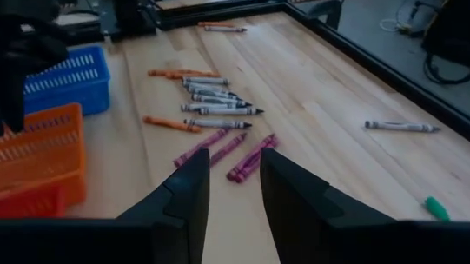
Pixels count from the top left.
Quick check: fingertips to the magenta crayon at (216, 136), along the approach axis, how far? I need it in inches. Reply in plain English.
9.3 inches along the approach axis.
Report fingertip-to-grey-white crayon at (425, 128) range. I need it in inches. Reply in plain English.
I'd put it at 14.8 inches.
How far is it, along the gripper's heading, from the fingertips to the grey crayon at (243, 111)? I need it in inches. Reply in plain English.
11.0 inches.
Is the grey crayon at (243, 111) left or right of the robot hand? Reply in plain English.
Right, as far as I can tell.
